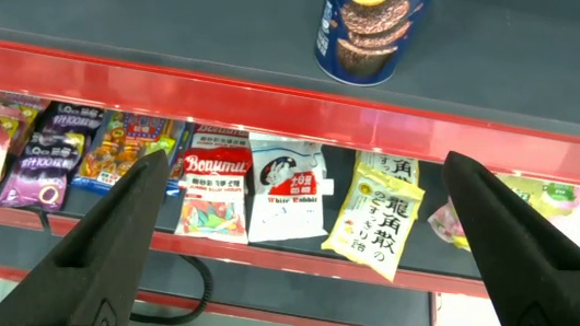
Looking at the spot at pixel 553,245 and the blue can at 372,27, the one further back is the blue can at 372,27.
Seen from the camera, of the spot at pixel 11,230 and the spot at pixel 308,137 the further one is the spot at pixel 11,230.
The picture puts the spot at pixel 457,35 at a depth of 31.8cm.
